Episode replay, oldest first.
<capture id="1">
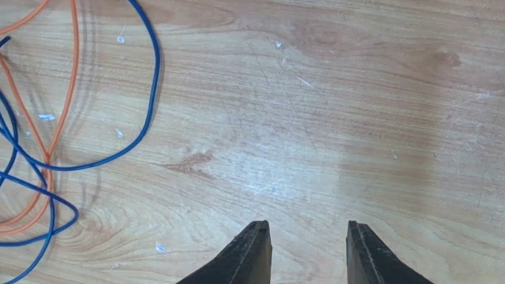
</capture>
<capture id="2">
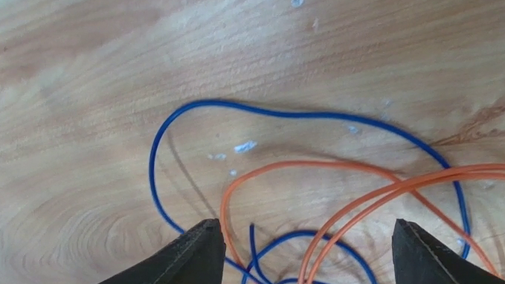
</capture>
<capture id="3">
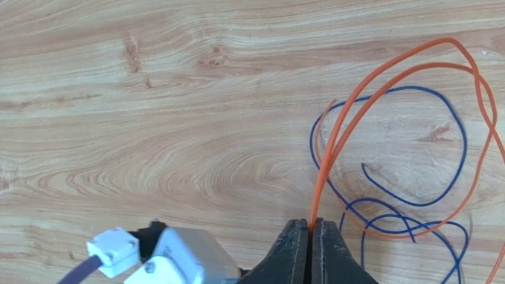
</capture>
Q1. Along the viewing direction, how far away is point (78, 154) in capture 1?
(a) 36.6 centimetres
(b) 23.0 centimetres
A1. (b)

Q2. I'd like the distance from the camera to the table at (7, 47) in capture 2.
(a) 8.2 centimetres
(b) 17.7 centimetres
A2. (b)

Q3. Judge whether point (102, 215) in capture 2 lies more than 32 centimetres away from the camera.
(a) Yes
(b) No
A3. (b)

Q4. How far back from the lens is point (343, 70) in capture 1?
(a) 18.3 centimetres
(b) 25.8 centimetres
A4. (a)

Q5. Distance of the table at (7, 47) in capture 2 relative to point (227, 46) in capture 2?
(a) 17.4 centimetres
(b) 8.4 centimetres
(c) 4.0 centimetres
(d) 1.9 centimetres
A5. (b)

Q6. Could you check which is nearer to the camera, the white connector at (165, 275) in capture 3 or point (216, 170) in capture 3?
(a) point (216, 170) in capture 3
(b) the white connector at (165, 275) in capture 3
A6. (b)

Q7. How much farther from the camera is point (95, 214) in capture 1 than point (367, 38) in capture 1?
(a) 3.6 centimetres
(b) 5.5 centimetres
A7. (b)

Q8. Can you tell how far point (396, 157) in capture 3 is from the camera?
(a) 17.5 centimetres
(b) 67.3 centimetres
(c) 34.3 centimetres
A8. (c)

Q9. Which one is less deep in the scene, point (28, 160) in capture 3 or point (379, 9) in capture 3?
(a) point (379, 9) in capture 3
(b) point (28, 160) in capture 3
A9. (a)

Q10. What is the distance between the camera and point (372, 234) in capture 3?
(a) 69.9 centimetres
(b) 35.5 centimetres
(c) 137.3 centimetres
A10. (b)

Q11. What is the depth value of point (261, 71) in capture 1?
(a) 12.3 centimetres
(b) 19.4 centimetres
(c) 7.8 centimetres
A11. (b)

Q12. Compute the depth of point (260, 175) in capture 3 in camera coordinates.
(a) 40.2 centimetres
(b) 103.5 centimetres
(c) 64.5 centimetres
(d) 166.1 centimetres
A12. (a)

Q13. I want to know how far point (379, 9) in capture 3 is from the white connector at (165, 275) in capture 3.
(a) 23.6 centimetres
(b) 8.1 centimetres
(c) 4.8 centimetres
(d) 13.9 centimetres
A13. (a)

